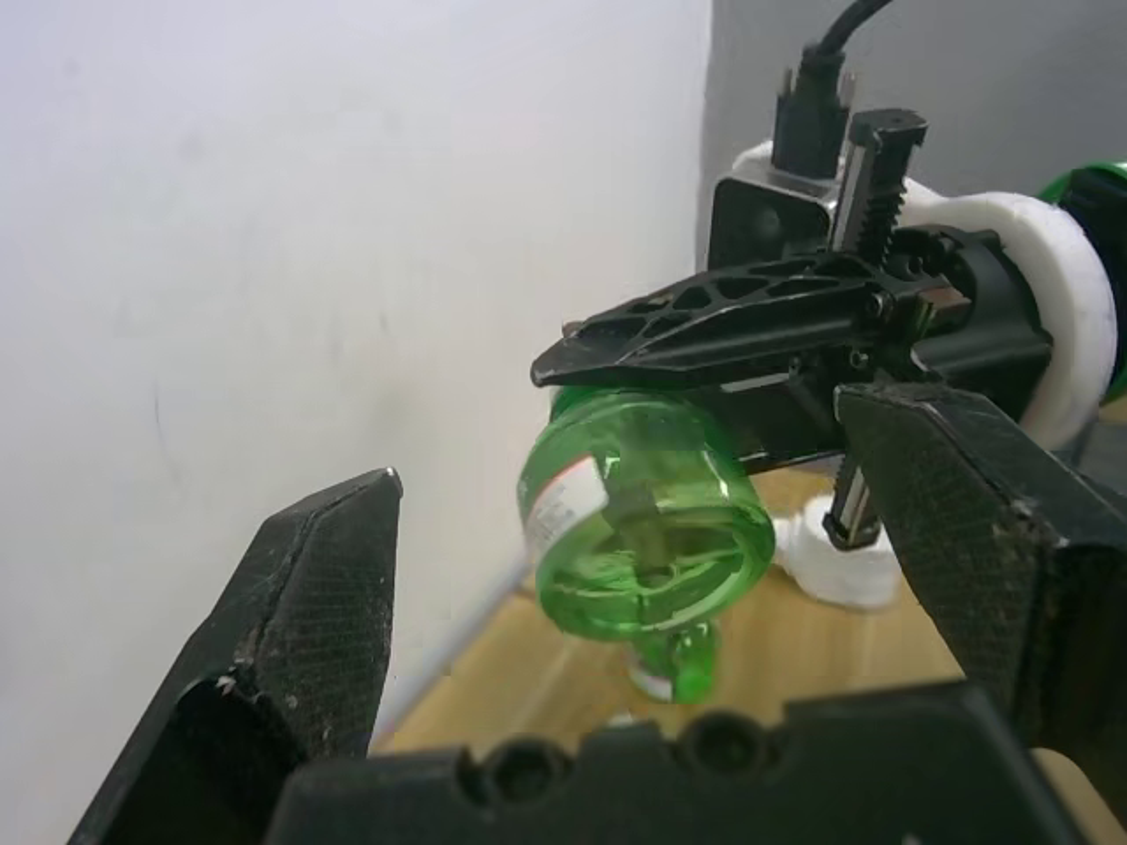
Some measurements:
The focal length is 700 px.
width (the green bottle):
5 cm
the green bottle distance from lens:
12 cm
